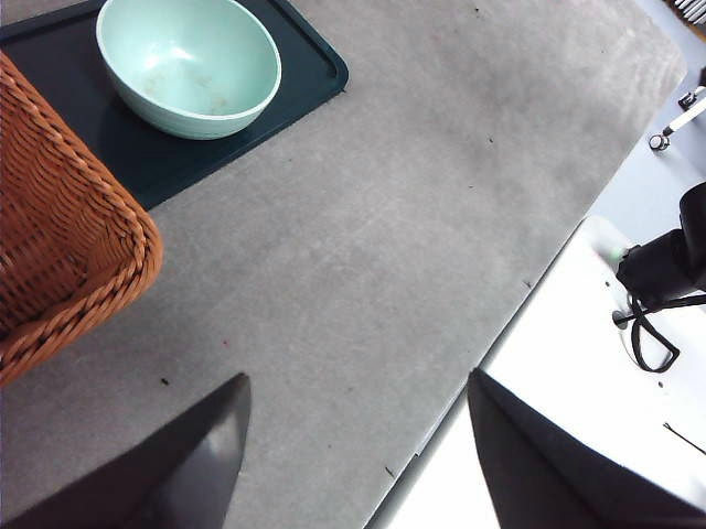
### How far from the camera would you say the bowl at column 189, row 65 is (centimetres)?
approx. 39.8 cm

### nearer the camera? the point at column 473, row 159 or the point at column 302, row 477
the point at column 302, row 477

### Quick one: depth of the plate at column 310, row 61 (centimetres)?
approx. 46.3 cm

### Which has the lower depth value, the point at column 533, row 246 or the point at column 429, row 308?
the point at column 429, row 308

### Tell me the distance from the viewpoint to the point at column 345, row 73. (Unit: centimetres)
approx. 47.0 cm

